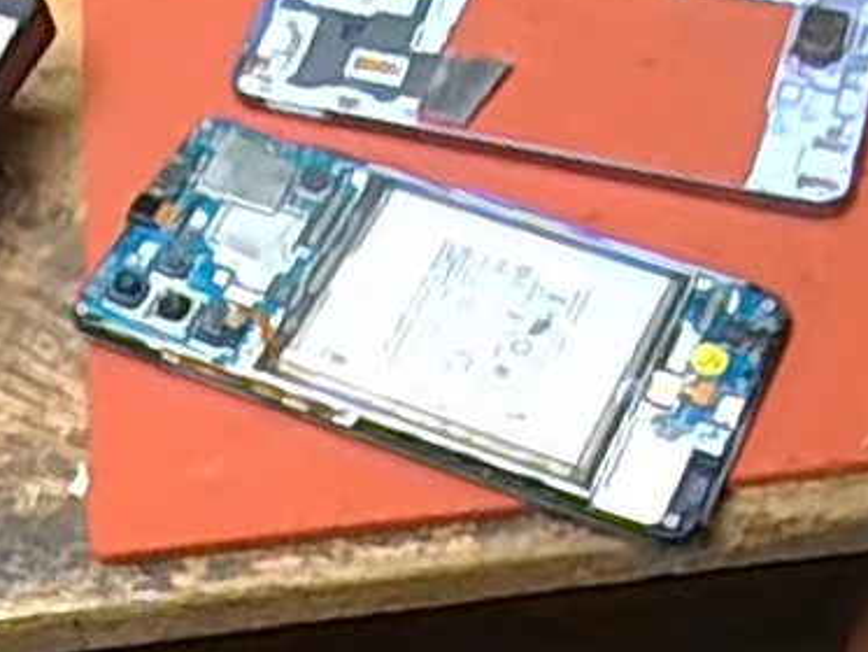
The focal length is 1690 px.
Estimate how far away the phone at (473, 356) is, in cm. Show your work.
Edge pixels: (123, 223), (749, 427)
Physical span across the view ≈ 15.3 cm
Span in the image = sqrt((749 - 123)^2 + (427 - 223)^2) = 658 px
Distance = focal length * physical span / span in the image = 1690 * 15.3 / 658 = 39.3 cm
